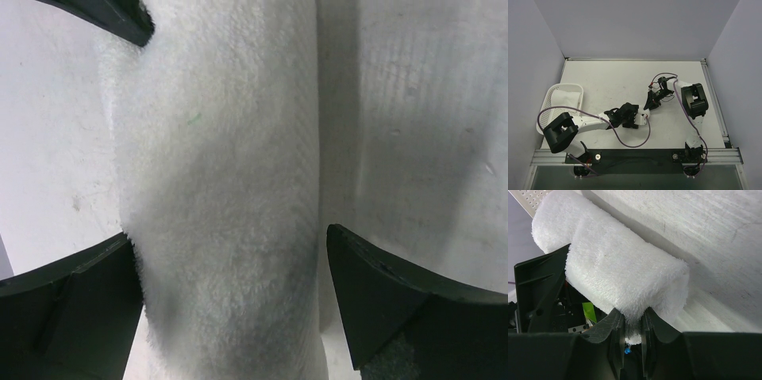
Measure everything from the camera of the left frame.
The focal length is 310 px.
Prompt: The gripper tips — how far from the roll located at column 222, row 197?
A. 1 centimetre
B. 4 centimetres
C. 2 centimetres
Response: B.

